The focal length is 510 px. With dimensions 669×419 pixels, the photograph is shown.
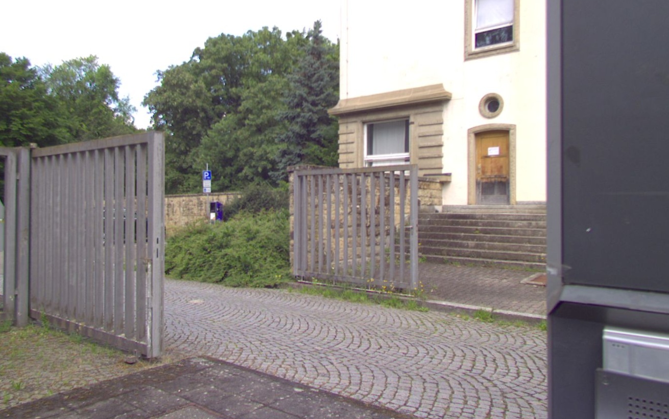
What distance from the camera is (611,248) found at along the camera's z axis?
10942 mm

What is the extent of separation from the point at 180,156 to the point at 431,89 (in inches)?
1663

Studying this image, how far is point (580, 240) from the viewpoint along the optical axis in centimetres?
1149

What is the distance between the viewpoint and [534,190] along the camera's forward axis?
14662 mm

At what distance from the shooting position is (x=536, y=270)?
11179mm

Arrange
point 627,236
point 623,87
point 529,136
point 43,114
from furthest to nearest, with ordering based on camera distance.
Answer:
point 43,114, point 529,136, point 623,87, point 627,236

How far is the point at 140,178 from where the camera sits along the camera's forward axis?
15.5 ft

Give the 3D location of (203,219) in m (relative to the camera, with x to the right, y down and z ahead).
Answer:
(-7.21, 0.56, 27.32)

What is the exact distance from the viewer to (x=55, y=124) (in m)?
50.7

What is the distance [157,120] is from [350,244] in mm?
42929

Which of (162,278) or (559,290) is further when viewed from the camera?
(162,278)

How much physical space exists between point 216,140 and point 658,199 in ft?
106

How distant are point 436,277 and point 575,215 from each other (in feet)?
13.9

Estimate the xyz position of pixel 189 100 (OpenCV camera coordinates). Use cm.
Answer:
(-1386, -1008, 4691)

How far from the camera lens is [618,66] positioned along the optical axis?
13508 mm

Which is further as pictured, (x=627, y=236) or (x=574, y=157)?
(x=574, y=157)

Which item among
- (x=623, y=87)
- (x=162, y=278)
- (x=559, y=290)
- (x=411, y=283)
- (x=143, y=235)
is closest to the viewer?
(x=143, y=235)

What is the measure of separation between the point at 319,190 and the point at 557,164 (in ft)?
23.3

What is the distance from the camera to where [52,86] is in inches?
2475

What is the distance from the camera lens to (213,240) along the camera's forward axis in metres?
12.0

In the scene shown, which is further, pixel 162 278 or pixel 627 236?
pixel 162 278

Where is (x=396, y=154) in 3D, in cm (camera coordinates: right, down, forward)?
(198, -176, 1713)

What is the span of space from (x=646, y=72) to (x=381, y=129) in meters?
7.56
